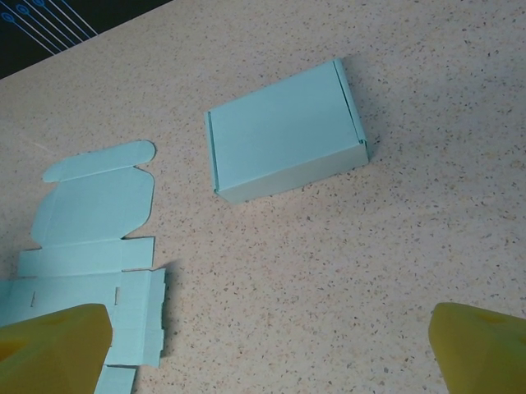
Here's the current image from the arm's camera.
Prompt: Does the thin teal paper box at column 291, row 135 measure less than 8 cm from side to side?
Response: No

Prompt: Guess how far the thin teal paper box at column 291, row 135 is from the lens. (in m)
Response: Roughly 0.308 m

